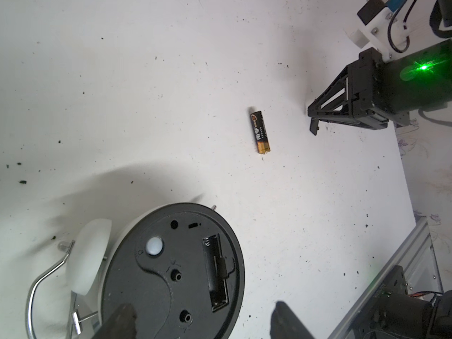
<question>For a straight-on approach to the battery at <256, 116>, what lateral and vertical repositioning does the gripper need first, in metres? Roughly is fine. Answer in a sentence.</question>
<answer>The alignment correction needed for the battery at <256, 116> in the gripper frame is 0.07 meters right and 0.02 meters up.</answer>
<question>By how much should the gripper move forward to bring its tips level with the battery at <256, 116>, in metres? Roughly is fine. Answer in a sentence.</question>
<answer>The approach-axis offset between the TCP and the battery at <256, 116> is 0.24 meters.</answer>
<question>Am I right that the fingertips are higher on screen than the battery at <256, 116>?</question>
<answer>No.</answer>
